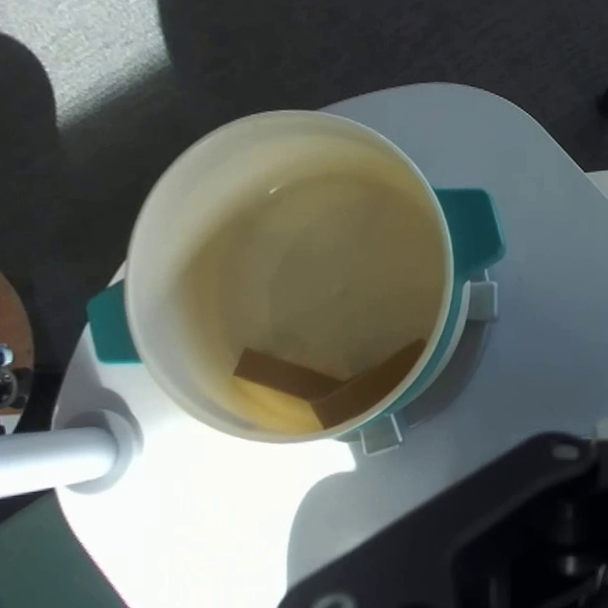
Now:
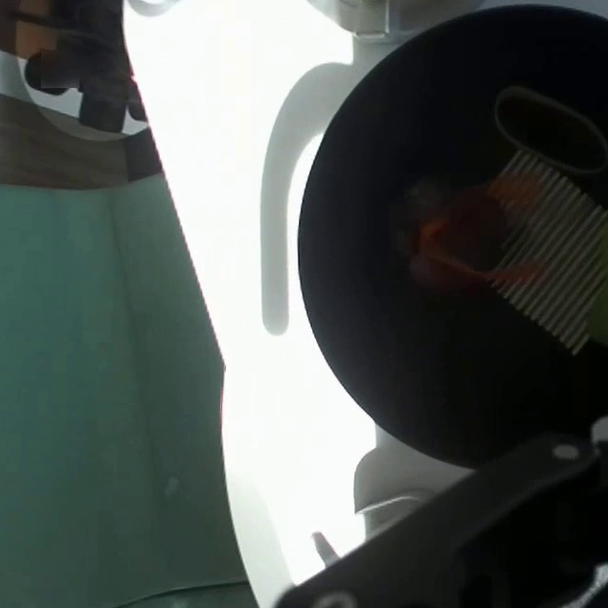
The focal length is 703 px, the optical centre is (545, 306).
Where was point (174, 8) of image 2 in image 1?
[124, 476]
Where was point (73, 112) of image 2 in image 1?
out of view
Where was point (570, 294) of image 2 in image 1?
out of view
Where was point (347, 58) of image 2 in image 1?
[345, 466]
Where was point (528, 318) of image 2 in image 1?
out of view
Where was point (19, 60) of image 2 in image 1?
out of view
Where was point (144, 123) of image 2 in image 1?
out of view
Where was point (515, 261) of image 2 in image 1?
out of view
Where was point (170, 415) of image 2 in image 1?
out of view
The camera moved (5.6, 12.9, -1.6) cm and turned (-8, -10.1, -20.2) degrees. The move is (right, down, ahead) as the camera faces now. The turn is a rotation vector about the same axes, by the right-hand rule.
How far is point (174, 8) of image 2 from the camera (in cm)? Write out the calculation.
Match in image 1: (124, 476)
Lens distortion: small
Without the rotation = (124, 476) rotated by (8, 10.1, 20.2) degrees = (266, 247)
Shift in y = 247 - 8 = 239 px
Pixels from centre = 247 - 306 = -59 px
Depth = (focal length · move down - pixels from centre · move ahead) / shift = (703 · 12.9 - (-59) · (-1.6)) / 239 = (9068.7 - 94.4) / 239 = 8974.3 / 239 = 37.5 cm
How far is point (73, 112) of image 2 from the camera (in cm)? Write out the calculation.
Match in image 1: out of view, so can't triangulate
Estimated depth ≈ 145.8 cm
